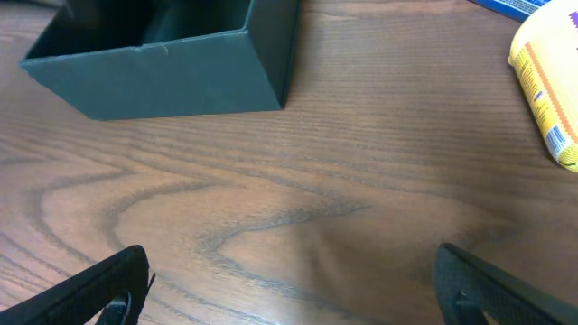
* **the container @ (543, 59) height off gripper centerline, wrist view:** 56 mm up
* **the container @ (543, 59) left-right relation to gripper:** Right
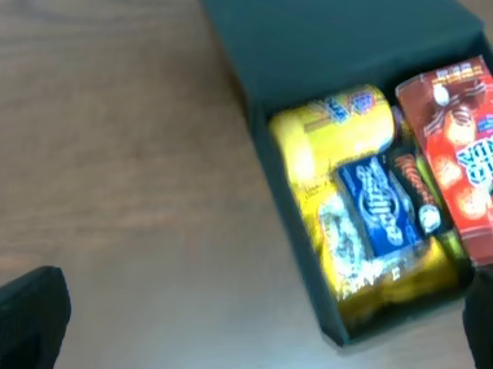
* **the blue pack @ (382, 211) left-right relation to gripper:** Right
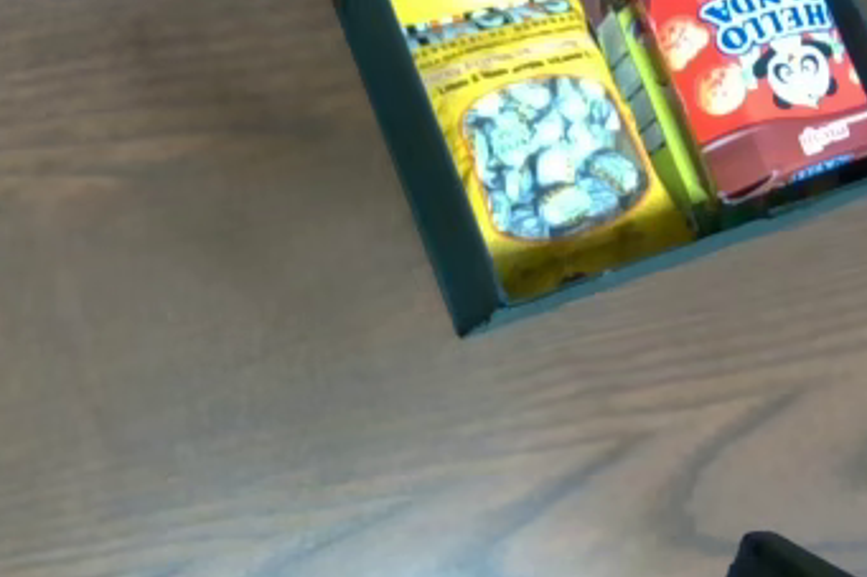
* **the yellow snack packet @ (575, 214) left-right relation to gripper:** Right
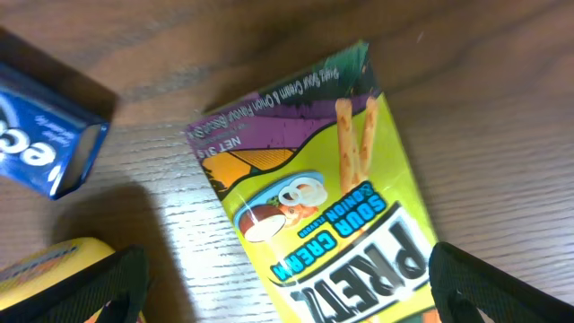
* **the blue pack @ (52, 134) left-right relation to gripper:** Left
